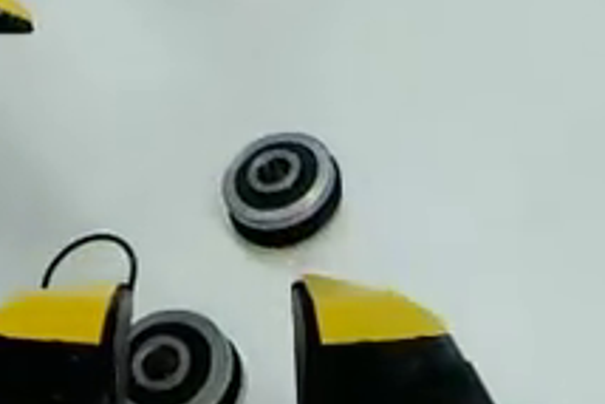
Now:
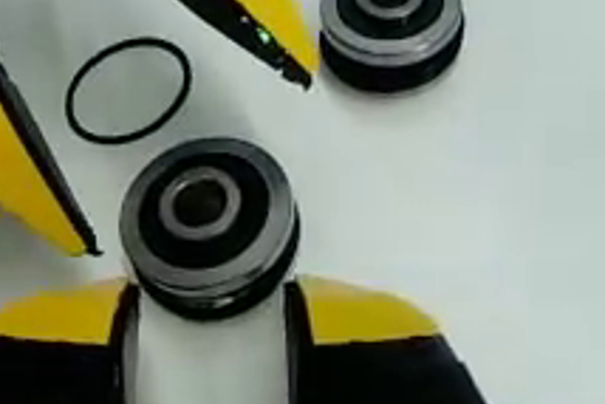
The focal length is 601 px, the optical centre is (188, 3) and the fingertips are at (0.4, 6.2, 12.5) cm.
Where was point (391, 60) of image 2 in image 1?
[288, 222]
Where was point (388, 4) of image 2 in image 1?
[275, 179]
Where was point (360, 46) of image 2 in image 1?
[260, 218]
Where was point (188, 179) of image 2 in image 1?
[149, 347]
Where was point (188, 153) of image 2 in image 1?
[145, 326]
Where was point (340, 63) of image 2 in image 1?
[248, 231]
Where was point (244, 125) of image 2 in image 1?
[182, 295]
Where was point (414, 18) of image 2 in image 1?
[298, 184]
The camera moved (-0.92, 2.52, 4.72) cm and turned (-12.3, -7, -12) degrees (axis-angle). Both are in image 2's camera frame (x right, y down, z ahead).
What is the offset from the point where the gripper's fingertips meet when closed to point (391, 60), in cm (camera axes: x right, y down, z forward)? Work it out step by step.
Same point in image 1: (288, 222)
Lens distortion: too large to triangulate
Depth ≈ 15.3 cm
Right of the camera ≈ 5.4 cm
Down from the camera ≈ 1.5 cm
Offset = (right, down, depth) - fingertips = (5.4, 1.5, 15.3) - (0.4, 6.2, 12.5) = (5.0, -4.7, 2.8) cm
If I closed now, would that point be between the fingertips? no
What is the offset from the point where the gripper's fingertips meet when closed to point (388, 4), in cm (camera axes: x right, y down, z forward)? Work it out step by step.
Same point in image 1: (275, 179)
Lens distortion: too large to triangulate
Depth ≈ 16.5 cm
Right of the camera ≈ 5.7 cm
Down from the camera ≈ 0.0 cm
Offset = (right, down, depth) - fingertips = (5.7, 0.0, 16.5) - (0.4, 6.2, 12.5) = (5.3, -6.2, 4.0) cm
If I closed now, would that point be between the fingertips? no
